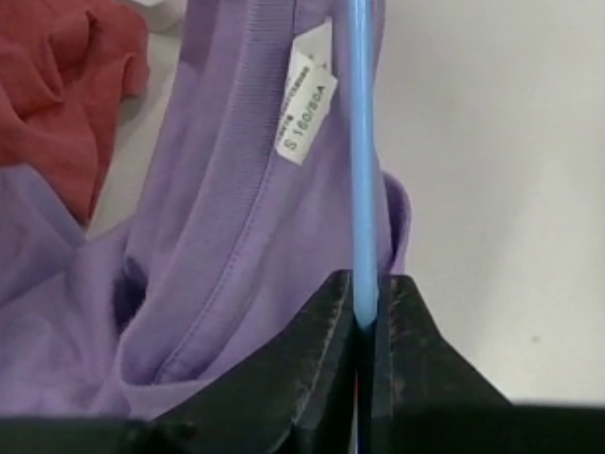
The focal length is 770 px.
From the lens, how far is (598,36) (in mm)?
552

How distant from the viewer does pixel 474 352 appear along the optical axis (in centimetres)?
38.7

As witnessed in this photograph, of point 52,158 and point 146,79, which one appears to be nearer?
point 52,158

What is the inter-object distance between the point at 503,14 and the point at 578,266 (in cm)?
22.2

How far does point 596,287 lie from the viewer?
0.419 m

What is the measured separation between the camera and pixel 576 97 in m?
0.509

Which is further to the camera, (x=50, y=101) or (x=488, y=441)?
(x=50, y=101)

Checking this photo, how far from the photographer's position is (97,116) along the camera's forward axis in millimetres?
431

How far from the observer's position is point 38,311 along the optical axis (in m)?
0.348

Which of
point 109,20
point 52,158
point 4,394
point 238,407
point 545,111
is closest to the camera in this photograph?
point 238,407

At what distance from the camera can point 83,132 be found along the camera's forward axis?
0.421 meters

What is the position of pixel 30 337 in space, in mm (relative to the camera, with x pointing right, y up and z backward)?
(-112, -46, -336)

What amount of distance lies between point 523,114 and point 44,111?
291 mm

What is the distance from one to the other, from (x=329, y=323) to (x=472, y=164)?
1.212 ft

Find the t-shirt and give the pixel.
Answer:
(234, 113)

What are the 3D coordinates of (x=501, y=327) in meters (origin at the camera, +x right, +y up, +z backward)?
(0.105, -0.053, -0.399)

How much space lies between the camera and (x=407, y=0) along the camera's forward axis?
0.551 metres

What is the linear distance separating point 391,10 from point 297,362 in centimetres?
48.1
